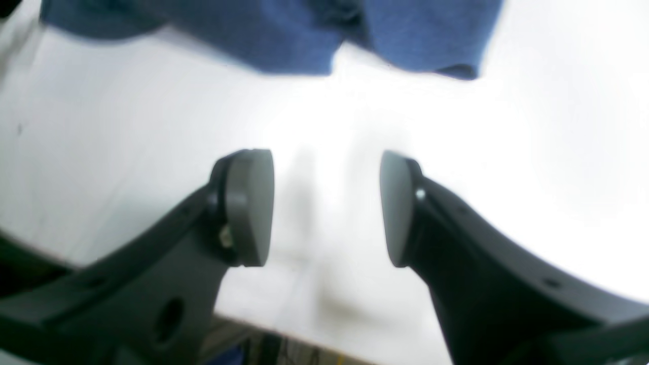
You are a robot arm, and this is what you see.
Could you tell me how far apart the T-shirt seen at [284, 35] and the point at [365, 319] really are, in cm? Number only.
22.0
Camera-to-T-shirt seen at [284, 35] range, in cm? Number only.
22.2
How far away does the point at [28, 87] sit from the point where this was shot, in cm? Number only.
27.3
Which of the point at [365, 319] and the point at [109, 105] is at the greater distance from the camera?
point at [109, 105]
